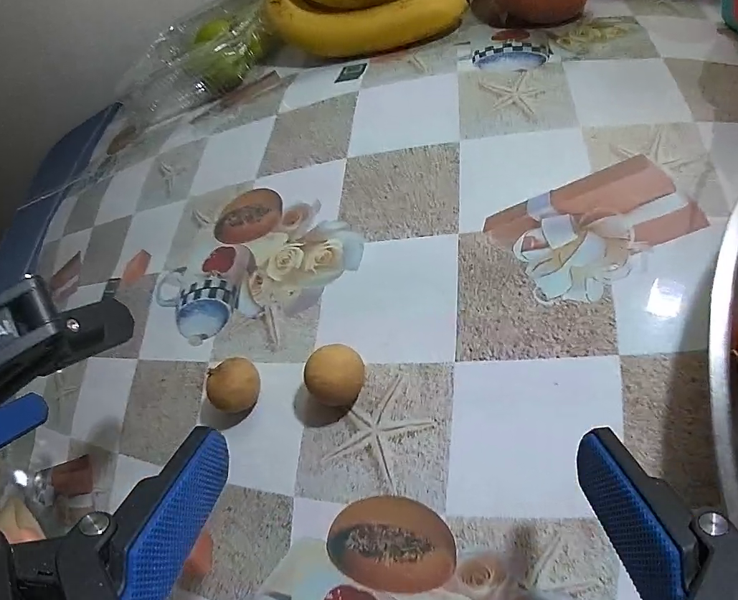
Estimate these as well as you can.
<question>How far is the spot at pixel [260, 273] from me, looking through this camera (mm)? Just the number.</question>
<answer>238</answer>
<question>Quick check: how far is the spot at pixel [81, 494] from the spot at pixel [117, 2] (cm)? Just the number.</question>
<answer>53.8</answer>
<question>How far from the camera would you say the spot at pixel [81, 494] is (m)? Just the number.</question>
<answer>0.227</answer>
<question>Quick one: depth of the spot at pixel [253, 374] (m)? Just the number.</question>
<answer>0.196</answer>
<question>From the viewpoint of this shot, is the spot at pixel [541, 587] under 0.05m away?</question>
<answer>No.</answer>
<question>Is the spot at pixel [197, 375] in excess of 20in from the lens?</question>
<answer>No.</answer>
